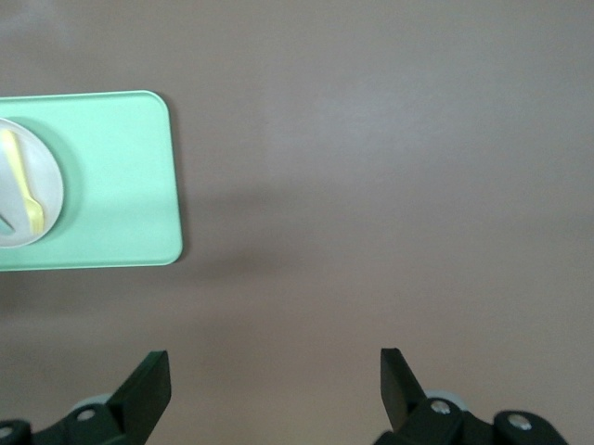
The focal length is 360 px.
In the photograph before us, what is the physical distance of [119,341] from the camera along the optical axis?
611 mm

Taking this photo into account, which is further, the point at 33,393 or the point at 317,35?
the point at 33,393

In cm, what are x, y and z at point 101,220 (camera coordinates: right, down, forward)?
(-31.4, -0.6, 56.7)

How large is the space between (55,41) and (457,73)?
58.4 cm

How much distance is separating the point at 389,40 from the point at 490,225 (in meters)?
0.32

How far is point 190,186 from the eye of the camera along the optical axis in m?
0.56

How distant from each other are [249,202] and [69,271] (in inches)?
12.76

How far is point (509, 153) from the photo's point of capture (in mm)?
530

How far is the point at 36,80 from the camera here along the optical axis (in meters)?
0.53

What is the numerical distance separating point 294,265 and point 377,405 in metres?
0.29

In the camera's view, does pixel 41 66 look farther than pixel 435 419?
Yes

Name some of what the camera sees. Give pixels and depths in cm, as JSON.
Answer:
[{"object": "tray", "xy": [111, 185], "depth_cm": 55.6}]

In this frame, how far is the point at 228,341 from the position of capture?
1.982ft

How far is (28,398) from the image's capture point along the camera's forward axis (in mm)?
638

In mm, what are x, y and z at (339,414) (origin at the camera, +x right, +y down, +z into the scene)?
(70, 335, 625)

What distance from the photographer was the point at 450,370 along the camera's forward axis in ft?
1.98

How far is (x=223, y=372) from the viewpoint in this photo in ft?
2.02

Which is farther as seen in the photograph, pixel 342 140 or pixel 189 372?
pixel 189 372
